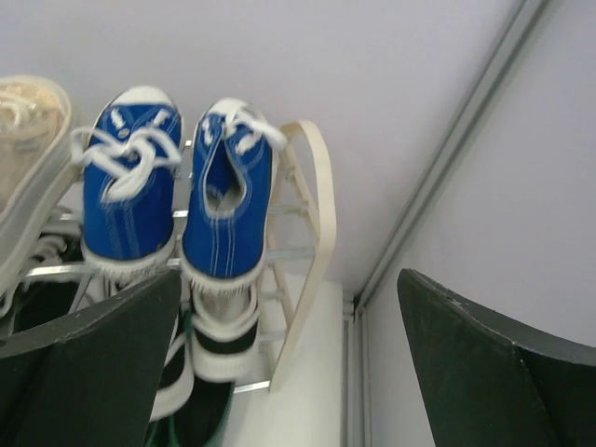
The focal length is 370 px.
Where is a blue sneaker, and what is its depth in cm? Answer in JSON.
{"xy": [128, 157], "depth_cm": 30.1}
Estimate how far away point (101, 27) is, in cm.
45.6
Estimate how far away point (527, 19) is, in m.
0.39
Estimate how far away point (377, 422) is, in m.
0.58
